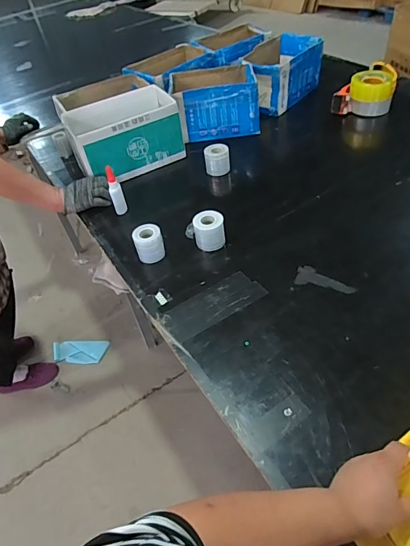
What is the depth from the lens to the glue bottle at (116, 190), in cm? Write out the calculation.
Opposite edges: (107, 165), (123, 215)
Real size parallel to the image plane ≈ 12.9 cm
Size in pixels = sqrt((123 - 107)^2 + (215 - 165)^2) = 52 px
Focal length ≈ 390 px
Distance = focal length * real size / size in pixels = 390 * 12.9 / 52 = 96.8 cm
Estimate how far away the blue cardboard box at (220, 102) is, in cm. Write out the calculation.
Opposite edges: (171, 95), (257, 83)
Real size parallel to the image plane ≈ 27.1 cm
Size in pixels = sqrt((257 - 171)^2 + (95 - 83)^2) = 87 px
Distance = focal length * real size / size in pixels = 390 * 27.1 / 87 = 121.5 cm
